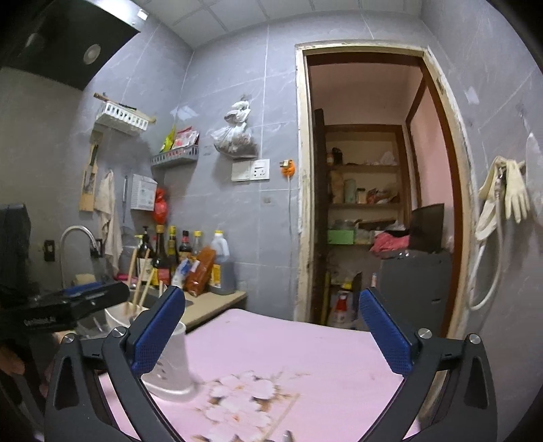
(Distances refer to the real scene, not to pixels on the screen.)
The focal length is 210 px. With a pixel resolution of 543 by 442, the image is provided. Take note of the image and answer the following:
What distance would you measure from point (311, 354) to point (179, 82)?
4.992 feet

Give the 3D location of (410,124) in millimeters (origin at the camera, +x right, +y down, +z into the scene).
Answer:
(1325, -932, 1524)

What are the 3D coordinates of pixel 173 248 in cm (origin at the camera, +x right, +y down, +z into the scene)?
(-44.2, 12.3, 86.1)

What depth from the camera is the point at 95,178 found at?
24.96 inches

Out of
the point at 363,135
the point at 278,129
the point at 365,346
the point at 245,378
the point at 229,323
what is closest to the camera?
the point at 245,378

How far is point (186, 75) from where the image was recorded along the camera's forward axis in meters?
1.083

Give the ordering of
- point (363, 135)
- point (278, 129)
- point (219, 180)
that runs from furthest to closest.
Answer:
point (363, 135) → point (219, 180) → point (278, 129)

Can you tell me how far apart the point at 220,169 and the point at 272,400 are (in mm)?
885

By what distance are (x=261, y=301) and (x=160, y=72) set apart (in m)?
1.368

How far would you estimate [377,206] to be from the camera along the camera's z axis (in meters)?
1.838

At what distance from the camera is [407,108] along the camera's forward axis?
145.4cm

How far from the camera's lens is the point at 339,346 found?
395 millimetres

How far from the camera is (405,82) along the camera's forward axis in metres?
1.309

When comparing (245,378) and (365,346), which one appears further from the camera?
(365,346)

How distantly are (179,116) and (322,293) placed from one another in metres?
1.678

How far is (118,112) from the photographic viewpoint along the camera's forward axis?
608mm

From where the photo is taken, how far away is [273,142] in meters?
0.839

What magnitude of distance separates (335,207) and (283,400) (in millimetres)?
1916

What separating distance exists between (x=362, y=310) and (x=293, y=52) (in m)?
1.201

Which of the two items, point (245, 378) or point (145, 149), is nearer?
point (245, 378)

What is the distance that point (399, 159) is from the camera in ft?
5.590

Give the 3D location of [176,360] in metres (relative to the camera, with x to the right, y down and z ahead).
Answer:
(-0.131, 0.190, 0.219)

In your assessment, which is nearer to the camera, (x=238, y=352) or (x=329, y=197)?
(x=238, y=352)
